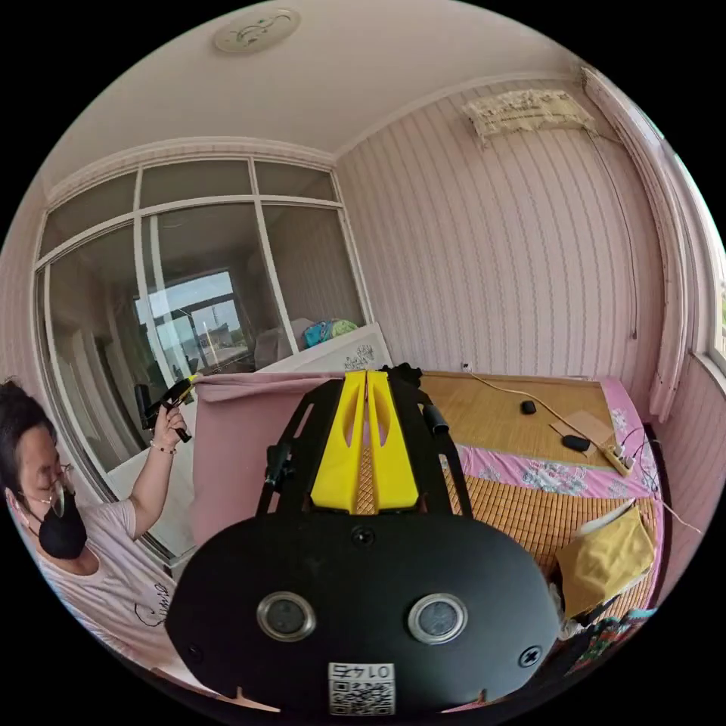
What's the range from the camera to pixel (537, 275)? Report lengths in m. Return JSON.
=> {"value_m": 1.15}
If I'm looking through this camera, how far away is pixel (398, 293)? Report lengths in m. Return JSON.
=> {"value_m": 2.01}
Estimate the distance between the camera and pixel (376, 211). Report lengths in m. Return JSON.
=> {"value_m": 1.72}
How do pixel (287, 325) and pixel (340, 255) compare, which is closer to the camera? Return JSON.
=> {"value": "pixel (287, 325)"}
Depth ordering question: pixel (236, 220) in front of pixel (432, 344) relative to the camera? Return JSON.
=> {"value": true}
Q: distance between pixel (236, 220) and pixel (287, 325)? Report lengths in m. Return JSON.
=> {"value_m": 1.00}
